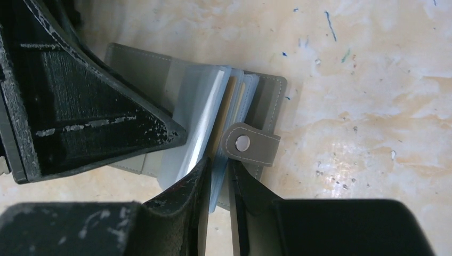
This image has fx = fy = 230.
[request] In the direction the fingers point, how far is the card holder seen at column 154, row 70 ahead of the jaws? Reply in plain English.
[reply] The along-axis distance from the fingertips to the card holder seen at column 154, row 70 works out to 3.6 inches.
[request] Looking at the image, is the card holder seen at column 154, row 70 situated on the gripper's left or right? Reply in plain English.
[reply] To reach the card holder seen at column 154, row 70, the hand has to go left.
